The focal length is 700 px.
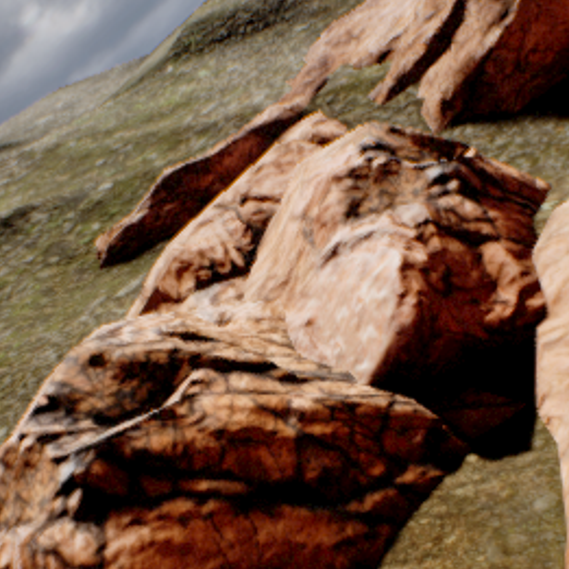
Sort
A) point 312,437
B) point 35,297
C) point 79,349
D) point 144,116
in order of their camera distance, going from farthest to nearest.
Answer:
point 144,116 → point 35,297 → point 79,349 → point 312,437

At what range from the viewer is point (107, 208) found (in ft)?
172

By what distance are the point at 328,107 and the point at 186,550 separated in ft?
127

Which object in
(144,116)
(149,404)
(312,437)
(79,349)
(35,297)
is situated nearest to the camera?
(312,437)

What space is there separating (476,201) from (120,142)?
140 feet

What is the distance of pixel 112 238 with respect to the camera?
154ft

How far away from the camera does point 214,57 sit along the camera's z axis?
73928 mm

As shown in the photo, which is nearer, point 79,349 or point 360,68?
point 79,349

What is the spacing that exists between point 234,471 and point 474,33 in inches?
1265

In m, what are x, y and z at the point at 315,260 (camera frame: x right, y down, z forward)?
(1.24, -0.78, 29.17)

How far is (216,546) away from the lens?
58.5ft

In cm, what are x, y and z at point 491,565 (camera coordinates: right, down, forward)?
(546, 741, 1731)

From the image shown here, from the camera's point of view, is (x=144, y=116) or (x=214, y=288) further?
(x=144, y=116)

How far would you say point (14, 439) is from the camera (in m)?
21.3

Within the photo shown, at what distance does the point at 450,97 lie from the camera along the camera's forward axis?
42.3 metres

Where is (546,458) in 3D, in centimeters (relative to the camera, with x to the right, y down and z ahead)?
(769, 517, 1990)

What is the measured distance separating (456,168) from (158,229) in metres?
23.0

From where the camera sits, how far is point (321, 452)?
66.4 feet

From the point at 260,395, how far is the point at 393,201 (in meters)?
10.6

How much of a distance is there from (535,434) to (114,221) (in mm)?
36401

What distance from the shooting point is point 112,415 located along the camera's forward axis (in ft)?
70.9

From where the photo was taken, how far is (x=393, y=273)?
77.5 ft
